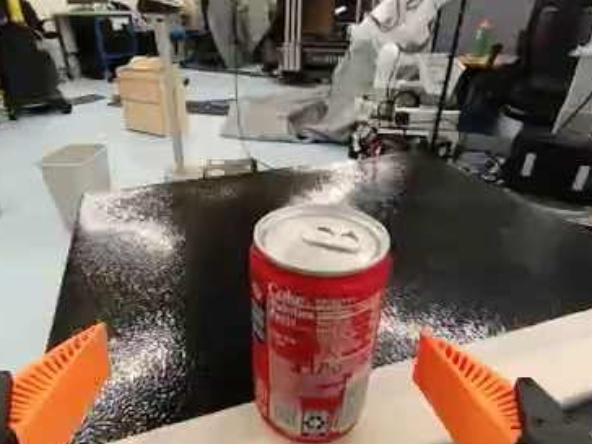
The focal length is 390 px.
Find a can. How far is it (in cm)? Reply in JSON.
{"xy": [321, 257], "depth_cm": 14.4}
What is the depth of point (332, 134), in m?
3.104
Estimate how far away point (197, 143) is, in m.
3.346
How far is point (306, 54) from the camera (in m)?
5.376
